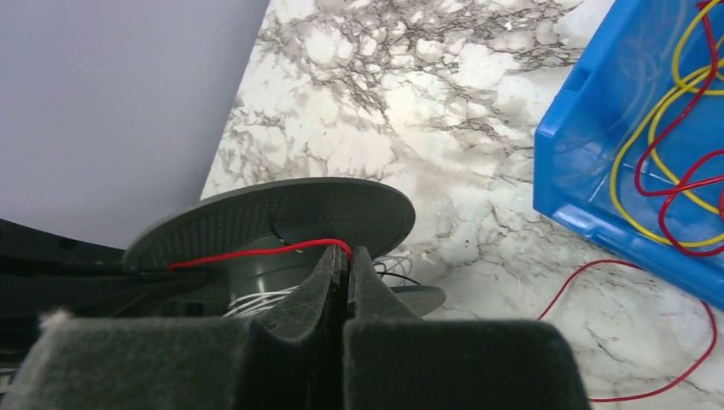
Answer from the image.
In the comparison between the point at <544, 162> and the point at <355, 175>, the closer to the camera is the point at <544, 162>.
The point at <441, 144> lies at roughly 14.0 inches from the camera.
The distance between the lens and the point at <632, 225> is 9.2 inches.
